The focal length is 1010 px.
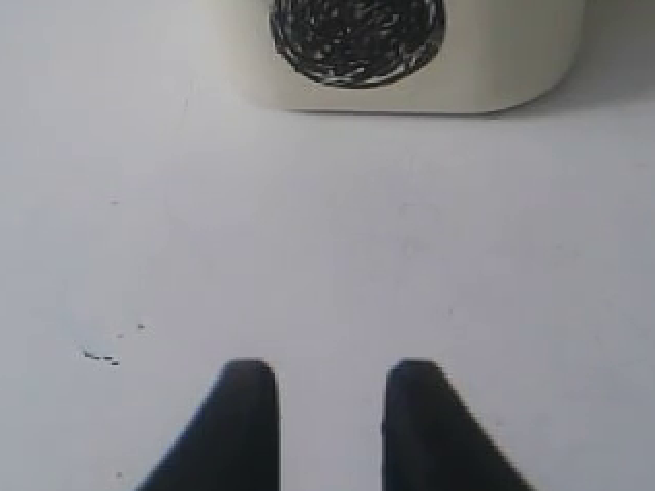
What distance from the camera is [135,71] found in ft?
1.546

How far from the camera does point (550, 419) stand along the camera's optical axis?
301mm

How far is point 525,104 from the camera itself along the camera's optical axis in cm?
42.1

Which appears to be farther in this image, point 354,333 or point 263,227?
point 263,227

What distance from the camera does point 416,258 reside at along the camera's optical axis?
0.358 meters

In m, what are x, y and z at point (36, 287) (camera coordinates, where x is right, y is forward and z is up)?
(-0.104, 0.364, -0.015)

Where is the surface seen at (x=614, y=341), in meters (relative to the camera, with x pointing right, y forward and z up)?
(0.089, 0.321, -0.029)

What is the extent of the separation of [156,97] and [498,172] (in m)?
0.160

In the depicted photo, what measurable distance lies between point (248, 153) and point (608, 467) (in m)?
0.194

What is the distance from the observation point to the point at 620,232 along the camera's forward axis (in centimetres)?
35.9

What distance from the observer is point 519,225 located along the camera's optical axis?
0.366 meters

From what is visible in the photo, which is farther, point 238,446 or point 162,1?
point 162,1

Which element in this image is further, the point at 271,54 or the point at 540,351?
the point at 271,54

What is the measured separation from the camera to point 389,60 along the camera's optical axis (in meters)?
0.393

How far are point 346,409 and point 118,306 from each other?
0.305 ft

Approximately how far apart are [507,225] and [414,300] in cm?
5.0

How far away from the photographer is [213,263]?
14.43 inches

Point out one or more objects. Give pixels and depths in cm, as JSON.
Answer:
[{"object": "circle bin", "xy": [364, 23], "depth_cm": 38.0}]
